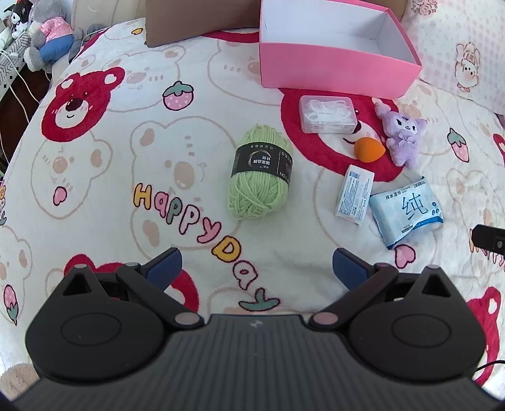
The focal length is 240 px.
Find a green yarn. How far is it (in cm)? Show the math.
Position in the image: (260, 175)
Edges: (232, 168), (290, 177)
Span in pixels = sqrt((290 - 232)**2 + (177 - 168)**2) = 59 px
True span ~ 6.7 cm
Depth = focal length * true span / span in pixels = 240 * 6.7 / 59 = 27.3 cm
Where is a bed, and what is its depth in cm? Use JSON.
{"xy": [110, 196], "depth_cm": 30.4}
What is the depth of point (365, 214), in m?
0.286
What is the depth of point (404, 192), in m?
0.280
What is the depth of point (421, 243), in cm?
25.8
